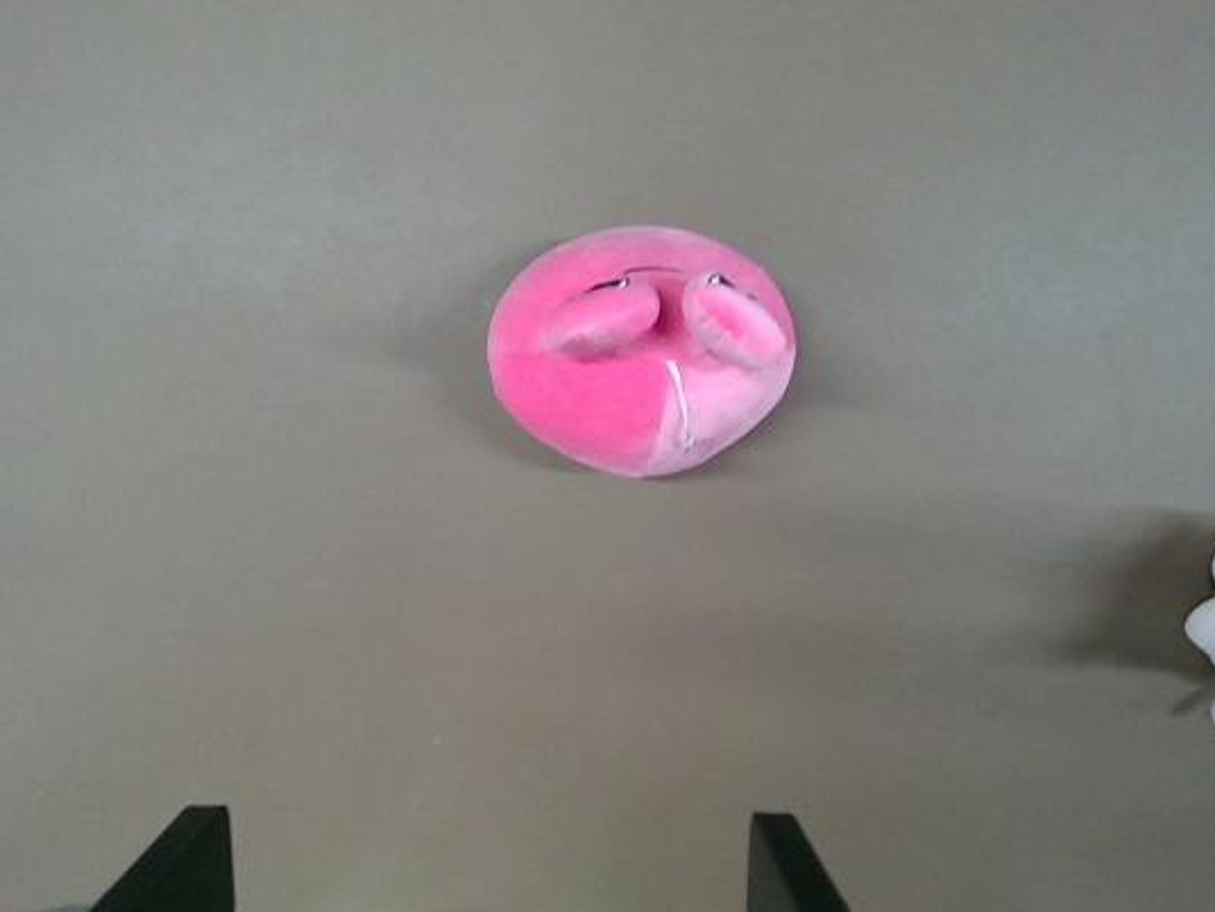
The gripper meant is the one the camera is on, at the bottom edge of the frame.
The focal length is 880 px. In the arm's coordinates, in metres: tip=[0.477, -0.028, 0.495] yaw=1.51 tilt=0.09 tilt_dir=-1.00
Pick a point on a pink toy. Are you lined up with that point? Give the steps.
Pink toy: at (642, 345)
Going straight down, the gripper lands at: (579, 530)
Gap right in the image ≈ 0.040 m
Gap up in the image ≈ 0.119 m
Image right, in the arm's axes = (cos(yaw), sin(yaw)) = (cos(1.51), sin(1.51)) = (0.061, 0.998)
Image up, in the arm's axes = (-sin(yaw), cos(yaw)) = (-0.998, 0.061)
Move = gap right × image right + gap up × image up = 0.040 × (0.061, 0.998) + 0.119 × (-0.998, 0.061) = (-0.116, 0.047) m
New position = tip + move = (0.477, -0.028) + (-0.116, 0.047) = (0.361, 0.019) m
Length of the move = √((-0.116)² + 0.047²) = 0.125 m
Lined up (within 0.02 m)? 0.125 ≥ 0.02, so no
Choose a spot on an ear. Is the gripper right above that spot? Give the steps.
Ear: at (733, 327)
Going straight down, the gripper lands at: (579, 530)
Gap right in the image ≈ 0.084 m
Gap up in the image ≈ 0.124 m
Image right, in the arm's axes = (cos(yaw), sin(yaw)) = (cos(1.51), sin(1.51)) = (0.061, 0.998)
Image up, in the arm's axes = (-sin(yaw), cos(yaw)) = (-0.998, 0.061)
Move = gap right × image right + gap up × image up = 0.084 × (0.061, 0.998) + 0.124 × (-0.998, 0.061) = (-0.119, 0.091) m
New position = tip + move = (0.477, -0.028) + (-0.119, 0.091) = (0.358, 0.063) m
Length of the move = √((-0.119)² + 0.091²) = 0.150 m
Lined up (within 0.02 m)? 0.150 ≥ 0.02, so no
